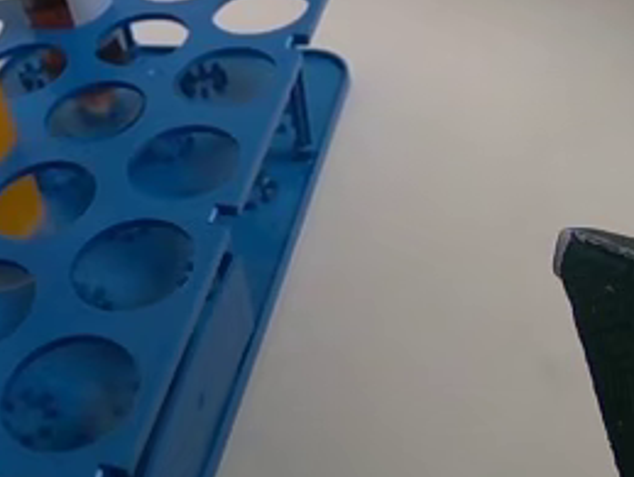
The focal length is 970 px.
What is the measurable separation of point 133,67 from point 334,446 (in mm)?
115

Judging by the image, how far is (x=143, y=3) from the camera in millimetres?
285

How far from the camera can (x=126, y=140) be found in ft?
0.780

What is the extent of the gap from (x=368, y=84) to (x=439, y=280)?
88 millimetres

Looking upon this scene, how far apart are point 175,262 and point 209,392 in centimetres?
2.9

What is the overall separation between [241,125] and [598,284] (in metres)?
0.148

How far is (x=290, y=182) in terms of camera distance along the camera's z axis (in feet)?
0.917

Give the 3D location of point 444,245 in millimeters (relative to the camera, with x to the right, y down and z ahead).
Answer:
(32, 2, 262)

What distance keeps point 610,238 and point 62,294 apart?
12.8 cm

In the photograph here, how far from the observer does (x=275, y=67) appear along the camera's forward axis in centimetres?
25.7

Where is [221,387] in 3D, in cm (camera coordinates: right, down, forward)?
(-2.2, 3.4, 21.9)

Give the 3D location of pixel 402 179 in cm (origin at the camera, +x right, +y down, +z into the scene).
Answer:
(2.3, -1.7, 28.2)

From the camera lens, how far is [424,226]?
0.879 feet

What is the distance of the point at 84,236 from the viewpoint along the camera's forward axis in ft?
0.696

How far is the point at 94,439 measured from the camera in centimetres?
17.8

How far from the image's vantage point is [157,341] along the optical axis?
0.189 m

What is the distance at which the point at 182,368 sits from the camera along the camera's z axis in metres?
0.193
